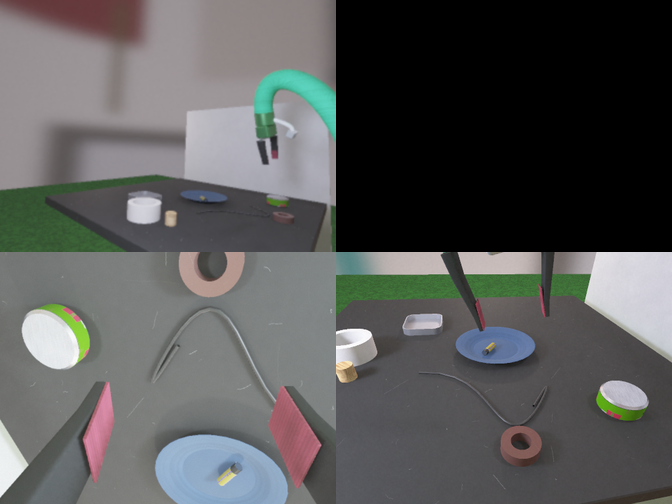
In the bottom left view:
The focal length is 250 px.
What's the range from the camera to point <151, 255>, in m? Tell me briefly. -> Seen from the camera, point <151, 255> lies at a depth of 0.270 meters.
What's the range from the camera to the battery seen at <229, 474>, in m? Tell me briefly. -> Seen from the camera, the battery seen at <229, 474> lies at a depth of 0.382 meters.
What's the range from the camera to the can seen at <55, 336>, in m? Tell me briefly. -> Seen from the camera, the can seen at <55, 336> lies at a depth of 0.318 meters.
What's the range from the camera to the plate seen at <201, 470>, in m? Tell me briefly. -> Seen from the camera, the plate seen at <201, 470> lies at a depth of 0.416 meters.
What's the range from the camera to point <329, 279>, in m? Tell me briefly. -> Seen from the camera, point <329, 279> lies at a depth of 0.236 meters.
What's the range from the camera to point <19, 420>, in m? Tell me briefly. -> Seen from the camera, point <19, 420> lies at a depth of 0.497 meters.
